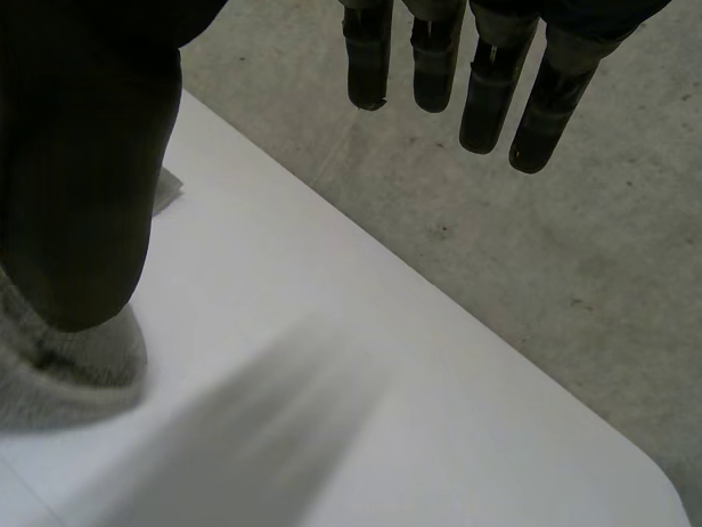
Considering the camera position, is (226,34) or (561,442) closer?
(561,442)

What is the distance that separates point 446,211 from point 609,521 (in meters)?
0.40

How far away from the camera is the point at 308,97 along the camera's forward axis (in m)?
0.69

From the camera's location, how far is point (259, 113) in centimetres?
72.4

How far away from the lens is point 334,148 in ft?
2.26

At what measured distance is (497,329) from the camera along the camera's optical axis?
65.1 centimetres

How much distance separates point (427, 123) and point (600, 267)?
0.978ft

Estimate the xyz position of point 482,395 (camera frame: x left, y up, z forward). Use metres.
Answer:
(-0.144, -0.145, 0.493)

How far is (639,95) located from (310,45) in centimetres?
44.3

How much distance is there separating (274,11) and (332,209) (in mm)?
312

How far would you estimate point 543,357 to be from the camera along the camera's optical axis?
2.088 feet

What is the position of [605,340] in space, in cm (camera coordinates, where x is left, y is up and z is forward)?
(-34.1, -10.3, 60.0)

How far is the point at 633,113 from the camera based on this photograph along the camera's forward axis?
1.745 ft

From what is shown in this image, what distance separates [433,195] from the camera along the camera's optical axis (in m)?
0.65

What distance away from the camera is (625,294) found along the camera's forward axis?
1.897ft

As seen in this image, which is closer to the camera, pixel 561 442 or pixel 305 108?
pixel 561 442

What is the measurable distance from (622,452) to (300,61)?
0.70 metres

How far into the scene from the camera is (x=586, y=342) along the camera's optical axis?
2.002 feet

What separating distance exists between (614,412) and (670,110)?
0.40 m

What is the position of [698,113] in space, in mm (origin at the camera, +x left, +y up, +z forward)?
(-395, 171, 508)
